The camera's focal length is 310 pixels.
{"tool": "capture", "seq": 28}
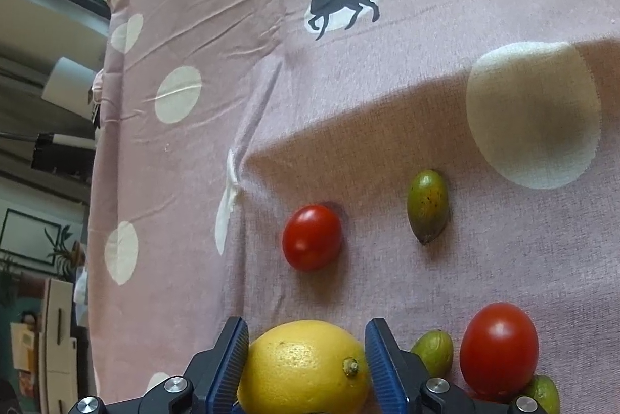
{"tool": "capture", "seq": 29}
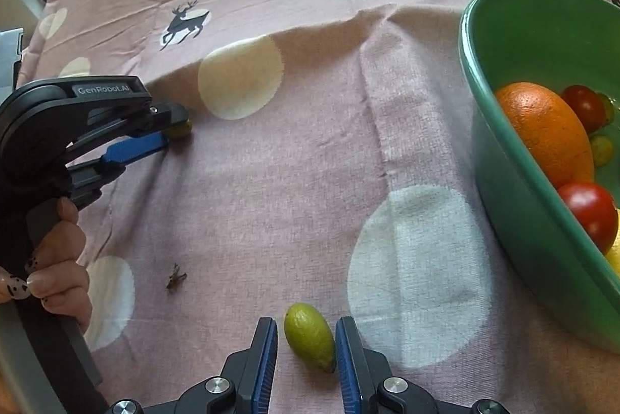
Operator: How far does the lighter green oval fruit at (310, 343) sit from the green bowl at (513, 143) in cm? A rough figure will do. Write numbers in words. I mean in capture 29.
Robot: Nine centimetres.
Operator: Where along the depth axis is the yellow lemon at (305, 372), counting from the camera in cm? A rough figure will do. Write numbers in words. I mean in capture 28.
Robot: Eleven centimetres.
